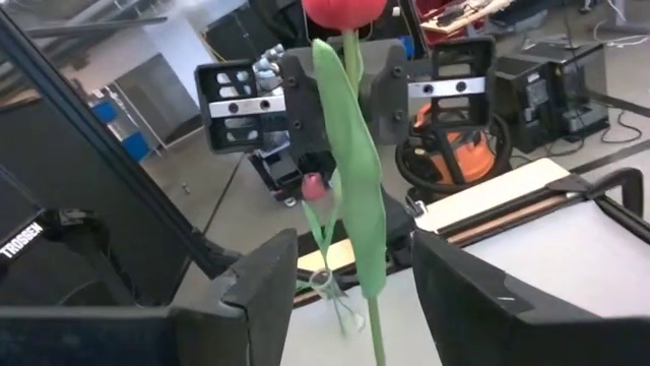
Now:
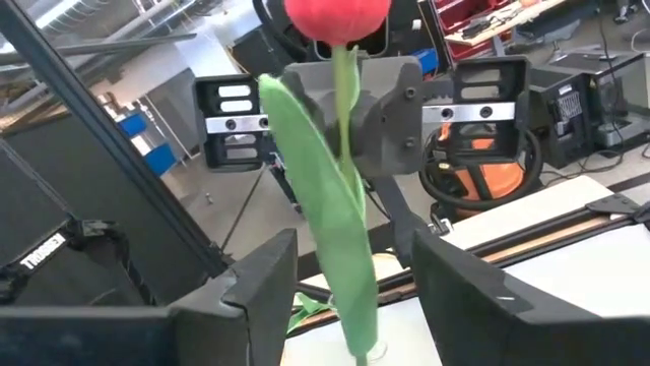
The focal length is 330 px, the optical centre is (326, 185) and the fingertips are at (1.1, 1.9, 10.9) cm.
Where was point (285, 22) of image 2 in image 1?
[274, 8]
